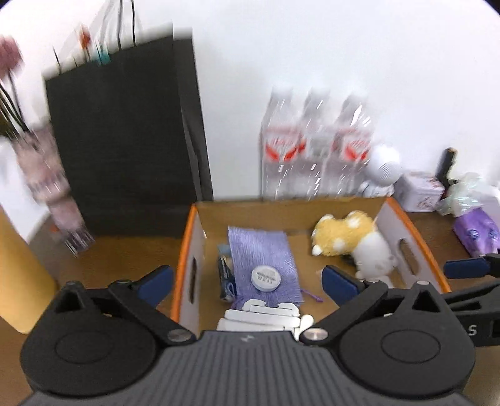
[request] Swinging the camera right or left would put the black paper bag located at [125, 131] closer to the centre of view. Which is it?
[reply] left
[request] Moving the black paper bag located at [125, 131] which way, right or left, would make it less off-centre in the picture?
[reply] right
